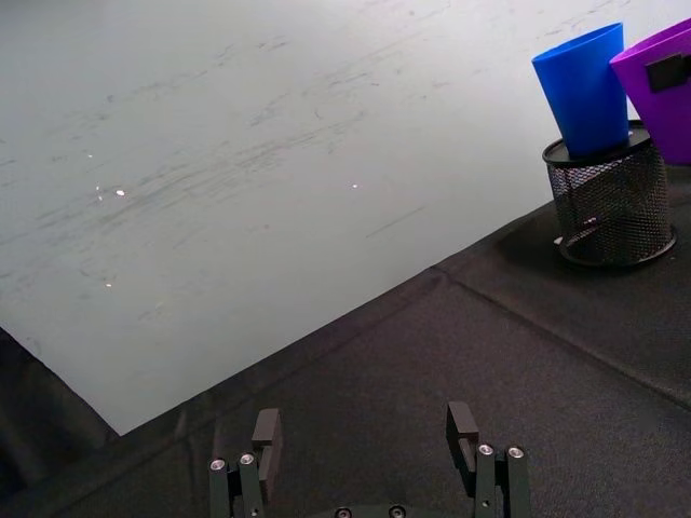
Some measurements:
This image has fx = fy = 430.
Depth-wise, the spot at <507, 18> or the spot at <361, 390>: which comes first?
Answer: The spot at <361, 390>
the depth at the spot at <240, 107> (m)?
Answer: About 0.61 metres
I want the one farther from the camera, the spot at <262, 271> or the spot at <672, 435>.
Answer: The spot at <262, 271>
Which is closest to the camera between the spot at <486, 354> and the spot at <363, 331>?
Answer: The spot at <486, 354>
